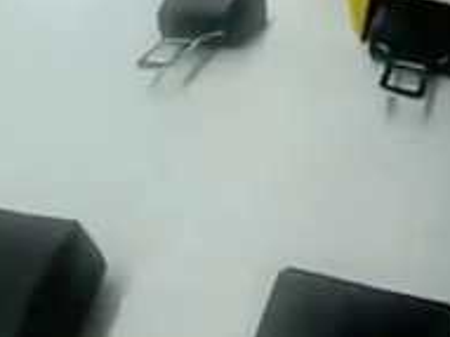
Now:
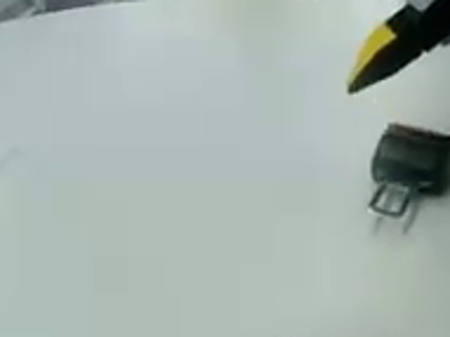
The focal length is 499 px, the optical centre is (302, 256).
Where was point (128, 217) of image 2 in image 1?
out of view
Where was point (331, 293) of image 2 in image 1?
[84, 155]
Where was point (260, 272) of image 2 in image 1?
[20, 145]
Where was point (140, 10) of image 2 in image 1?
out of view
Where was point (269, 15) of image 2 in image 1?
out of view
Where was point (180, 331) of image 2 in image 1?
out of view
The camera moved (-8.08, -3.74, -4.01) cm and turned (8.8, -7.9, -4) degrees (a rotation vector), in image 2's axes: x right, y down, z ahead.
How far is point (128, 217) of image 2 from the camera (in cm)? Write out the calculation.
Match in image 1: out of view, so can't triangulate
Depth by eye ≈ 31.7 cm
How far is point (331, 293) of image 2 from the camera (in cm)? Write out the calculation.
Match in image 1: (84, 155)
Lens distortion: too large to triangulate
Depth by eye ≈ 26.1 cm
